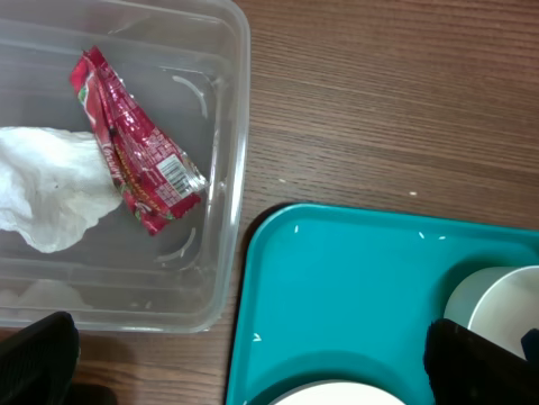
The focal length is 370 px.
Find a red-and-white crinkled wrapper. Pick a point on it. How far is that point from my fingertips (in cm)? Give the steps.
Where the fingertips would meet: at (249, 332), depth ≈ 9.5 cm
Red-and-white crinkled wrapper: at (160, 181), depth ≈ 27.9 cm
Ahead = object depth - fingertip depth = 27.9 - 9.5 = 18.4 cm
Right of the fingertips ≈ -7.0 cm
Down from the fingertips ≈ -5.0 cm
Total distance = √(ahead² + right² + down²) = √(18.4² + (-7.0)² + (-5.0)²) = 20.3 cm
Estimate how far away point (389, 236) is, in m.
0.321
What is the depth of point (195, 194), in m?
0.289
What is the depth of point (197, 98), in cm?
29.5
